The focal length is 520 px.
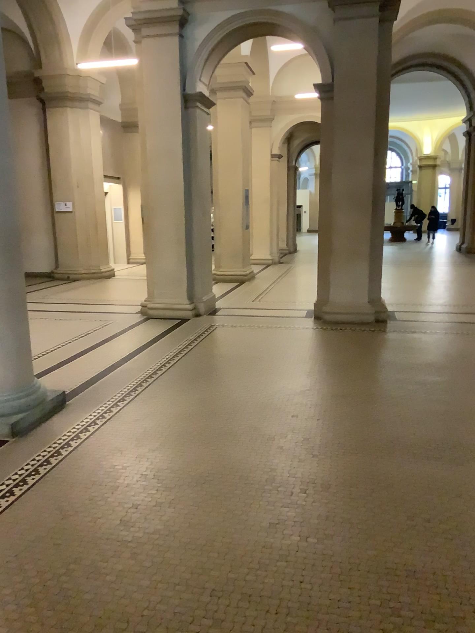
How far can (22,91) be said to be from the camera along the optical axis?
4.14 meters

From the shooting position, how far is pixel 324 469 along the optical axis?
3.14 metres

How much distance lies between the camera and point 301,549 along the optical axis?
2.41 meters

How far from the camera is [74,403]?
424cm

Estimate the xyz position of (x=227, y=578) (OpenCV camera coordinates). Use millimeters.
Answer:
(-38, 1142, 2225)

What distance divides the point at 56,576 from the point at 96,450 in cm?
122

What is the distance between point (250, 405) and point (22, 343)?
70.8 inches

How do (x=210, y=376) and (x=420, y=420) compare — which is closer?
(x=420, y=420)

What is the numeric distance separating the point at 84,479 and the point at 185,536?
2.81 feet

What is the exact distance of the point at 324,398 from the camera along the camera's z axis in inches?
169

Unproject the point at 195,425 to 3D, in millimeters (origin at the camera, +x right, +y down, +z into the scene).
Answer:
(-298, 842, 3812)

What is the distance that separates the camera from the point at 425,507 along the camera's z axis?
2.73m

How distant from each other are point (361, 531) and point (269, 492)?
1.84 ft

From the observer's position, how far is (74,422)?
3.87 metres

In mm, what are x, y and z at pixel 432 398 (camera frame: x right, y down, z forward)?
(1594, 719, 4254)

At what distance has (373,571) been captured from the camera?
7.43 ft

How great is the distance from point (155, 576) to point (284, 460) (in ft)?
4.05

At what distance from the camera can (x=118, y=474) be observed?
10.2 ft

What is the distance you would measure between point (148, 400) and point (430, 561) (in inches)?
100
